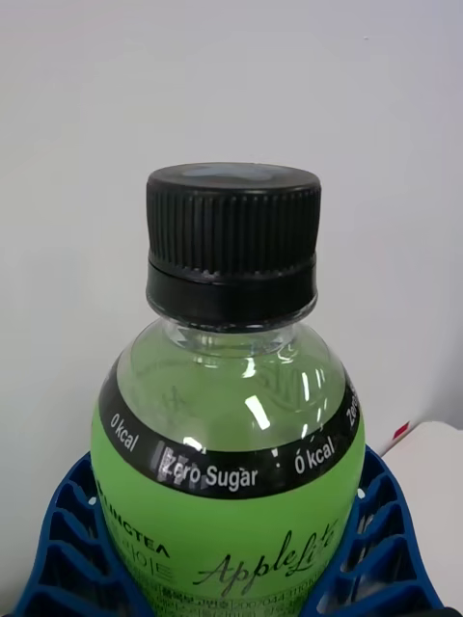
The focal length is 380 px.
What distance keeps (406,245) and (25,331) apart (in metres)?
0.388

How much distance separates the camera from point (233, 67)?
0.251 m

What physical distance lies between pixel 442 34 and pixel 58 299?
0.414 metres

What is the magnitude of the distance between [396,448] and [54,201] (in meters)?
0.619

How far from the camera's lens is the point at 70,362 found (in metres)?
0.237

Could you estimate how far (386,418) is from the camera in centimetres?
56.5

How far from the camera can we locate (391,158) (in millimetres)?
367

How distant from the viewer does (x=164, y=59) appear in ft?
0.740

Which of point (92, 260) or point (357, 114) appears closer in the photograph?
point (92, 260)

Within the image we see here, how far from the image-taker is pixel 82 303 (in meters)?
0.236

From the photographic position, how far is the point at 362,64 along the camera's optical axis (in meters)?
0.312

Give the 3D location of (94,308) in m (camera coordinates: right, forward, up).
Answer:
(-0.087, 0.241, 0.001)

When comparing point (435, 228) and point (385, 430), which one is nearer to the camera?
point (435, 228)

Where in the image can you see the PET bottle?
(226, 453)

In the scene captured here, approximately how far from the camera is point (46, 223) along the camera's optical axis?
8.43 inches

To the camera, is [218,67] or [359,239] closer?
[218,67]

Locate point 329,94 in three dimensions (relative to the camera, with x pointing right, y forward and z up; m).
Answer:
(0.080, 0.303, 0.174)

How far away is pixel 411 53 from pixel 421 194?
13.5 cm
